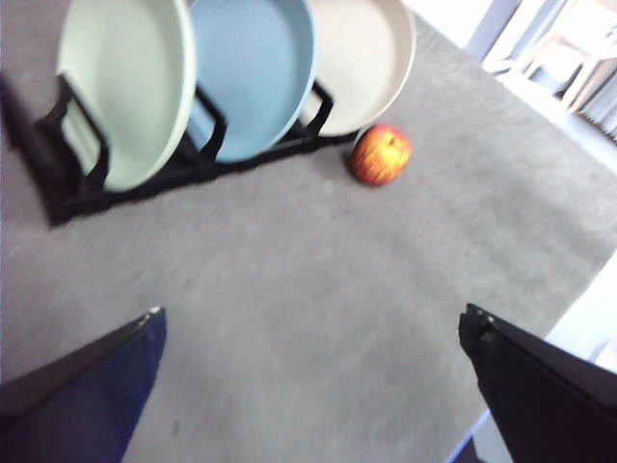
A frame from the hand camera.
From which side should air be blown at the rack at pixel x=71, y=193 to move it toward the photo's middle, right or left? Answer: Left
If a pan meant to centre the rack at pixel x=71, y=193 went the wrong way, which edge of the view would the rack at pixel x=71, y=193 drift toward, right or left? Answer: Left
